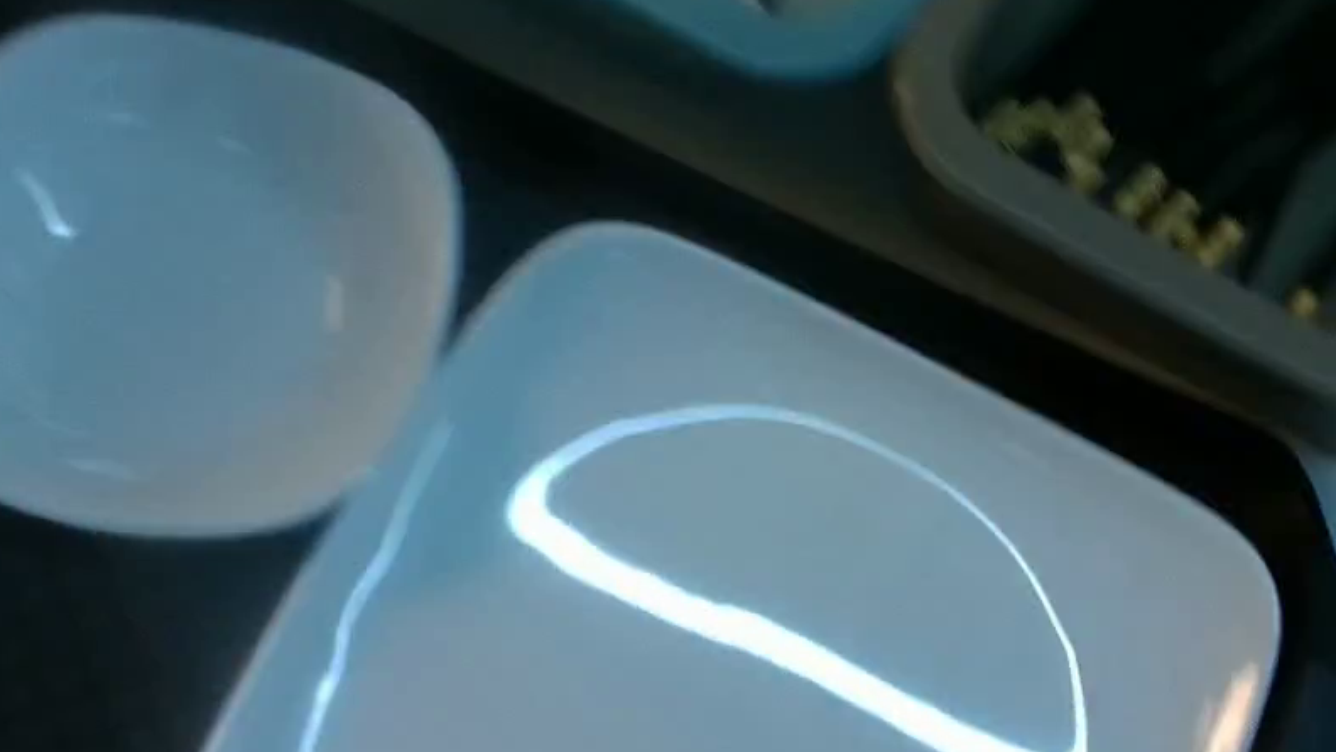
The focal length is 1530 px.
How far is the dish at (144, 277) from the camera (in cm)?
37.1
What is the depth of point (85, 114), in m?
0.38
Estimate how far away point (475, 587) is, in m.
0.39
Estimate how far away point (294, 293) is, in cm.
39.3
